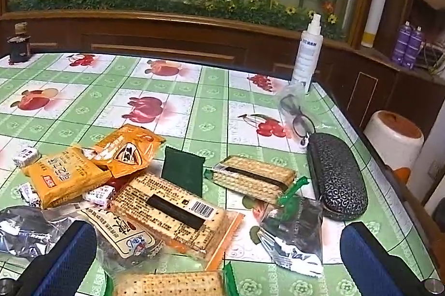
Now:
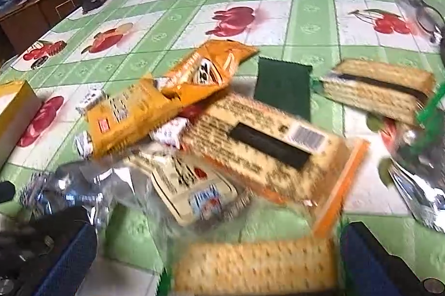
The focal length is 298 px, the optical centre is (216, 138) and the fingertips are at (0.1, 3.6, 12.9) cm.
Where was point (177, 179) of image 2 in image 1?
[117, 228]
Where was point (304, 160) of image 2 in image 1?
[200, 223]
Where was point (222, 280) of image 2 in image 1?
out of view
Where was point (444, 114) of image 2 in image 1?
[299, 199]
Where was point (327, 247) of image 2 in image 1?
[217, 277]
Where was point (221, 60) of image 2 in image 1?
[142, 146]
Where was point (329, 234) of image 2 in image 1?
[217, 270]
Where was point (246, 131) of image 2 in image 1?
[159, 201]
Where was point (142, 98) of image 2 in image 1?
[79, 165]
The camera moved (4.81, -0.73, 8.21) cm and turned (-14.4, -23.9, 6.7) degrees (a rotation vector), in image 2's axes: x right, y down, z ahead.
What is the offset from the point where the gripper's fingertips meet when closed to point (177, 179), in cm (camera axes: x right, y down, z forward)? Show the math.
Same point in image 1: (117, 228)
Lens distortion: too large to triangulate
Depth ~ 16.6 cm
Right of the camera = (x - centre x) * depth / focal length = (177 - 216) * 16.6 / 298 = -2.2 cm
Down from the camera = (y - centre y) * depth / focal length = (179 - 138) * 16.6 / 298 = 2.3 cm
From the fingertips = (right, down, depth) - fingertips = (-2.2, 2.3, 16.6) - (0.1, 3.6, 12.9) = (-2.3, -1.3, 3.7) cm
Between the fingers? no
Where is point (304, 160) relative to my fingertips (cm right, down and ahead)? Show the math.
Same point in image 1: (200, 223)
Lens distortion: too large to triangulate
Depth ~ 17.8 cm
Right of the camera ~ 5.4 cm
Down from the camera ~ 1.4 cm
From the fingertips = (right, down, depth) - fingertips = (5.4, 1.4, 17.8) - (0.1, 3.6, 12.9) = (5.3, -2.2, 4.9) cm
Between the fingers? no
